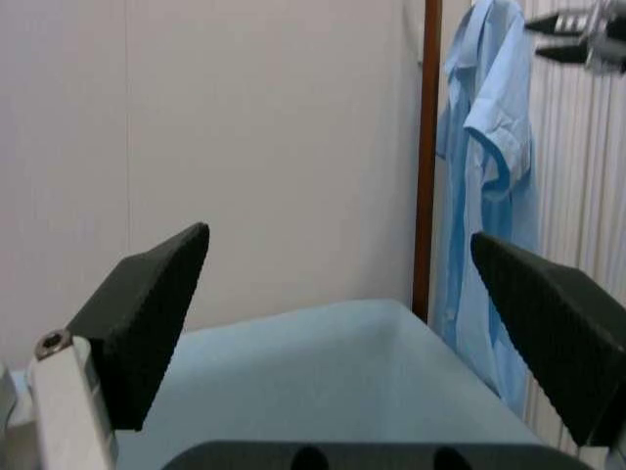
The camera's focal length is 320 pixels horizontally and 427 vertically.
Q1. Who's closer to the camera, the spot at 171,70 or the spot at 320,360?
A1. the spot at 171,70

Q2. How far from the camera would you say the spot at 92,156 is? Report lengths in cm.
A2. 57.0 cm

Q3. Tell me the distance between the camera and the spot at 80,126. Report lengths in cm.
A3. 55.1 cm

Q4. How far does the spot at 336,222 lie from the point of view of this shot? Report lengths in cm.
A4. 83.2 cm

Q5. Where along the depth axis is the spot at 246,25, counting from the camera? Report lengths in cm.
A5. 64.0 cm

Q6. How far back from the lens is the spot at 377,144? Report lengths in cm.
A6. 86.2 cm

